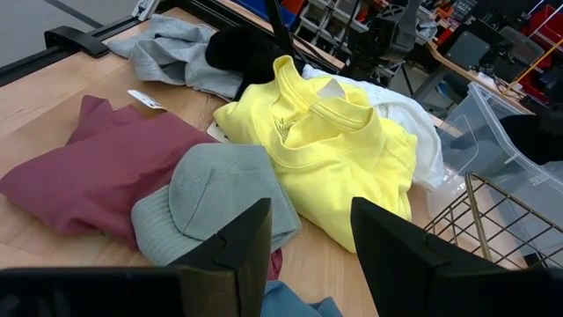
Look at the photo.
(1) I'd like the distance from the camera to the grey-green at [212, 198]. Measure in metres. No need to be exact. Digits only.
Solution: 0.22
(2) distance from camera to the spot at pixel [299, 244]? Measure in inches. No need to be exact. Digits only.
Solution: 12
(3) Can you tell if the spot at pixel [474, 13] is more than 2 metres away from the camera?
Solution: Yes
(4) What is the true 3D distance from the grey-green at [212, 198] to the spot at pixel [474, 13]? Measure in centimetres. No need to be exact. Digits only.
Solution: 507
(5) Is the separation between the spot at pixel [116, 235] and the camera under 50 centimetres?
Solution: Yes
